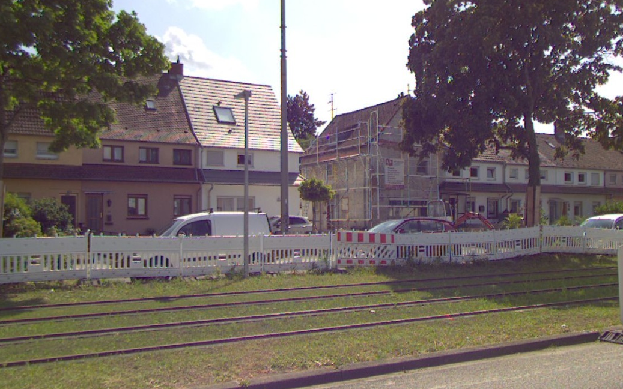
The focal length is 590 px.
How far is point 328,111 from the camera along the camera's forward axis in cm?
4883

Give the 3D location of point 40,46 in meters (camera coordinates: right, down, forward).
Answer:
(-5.77, -3.03, 12.59)

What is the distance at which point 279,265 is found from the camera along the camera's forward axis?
1581 cm

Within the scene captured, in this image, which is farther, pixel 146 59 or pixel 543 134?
pixel 543 134

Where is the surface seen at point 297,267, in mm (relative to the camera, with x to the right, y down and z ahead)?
(-398, 1907, 16056)

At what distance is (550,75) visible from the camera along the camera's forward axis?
22.7m

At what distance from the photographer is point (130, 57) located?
46.2 ft

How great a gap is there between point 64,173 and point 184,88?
10.3 m

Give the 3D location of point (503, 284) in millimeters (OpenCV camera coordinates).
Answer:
(4222, 1906, 13006)

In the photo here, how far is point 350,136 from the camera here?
42.1 metres

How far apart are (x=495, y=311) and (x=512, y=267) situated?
8101 millimetres

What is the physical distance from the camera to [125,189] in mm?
32006

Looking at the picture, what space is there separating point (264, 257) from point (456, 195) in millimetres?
30491

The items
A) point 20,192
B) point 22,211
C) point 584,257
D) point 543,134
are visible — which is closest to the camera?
point 584,257

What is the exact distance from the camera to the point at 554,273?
15047 millimetres

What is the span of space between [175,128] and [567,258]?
74.6 ft

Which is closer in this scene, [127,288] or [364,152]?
[127,288]

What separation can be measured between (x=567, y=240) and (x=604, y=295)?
1126 cm

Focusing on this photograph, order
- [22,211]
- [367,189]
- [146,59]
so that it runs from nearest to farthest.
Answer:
[146,59]
[22,211]
[367,189]

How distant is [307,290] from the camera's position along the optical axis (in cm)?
1231

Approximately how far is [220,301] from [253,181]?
25.2 metres

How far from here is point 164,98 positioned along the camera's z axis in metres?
35.7

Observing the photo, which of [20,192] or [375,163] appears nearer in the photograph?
[20,192]
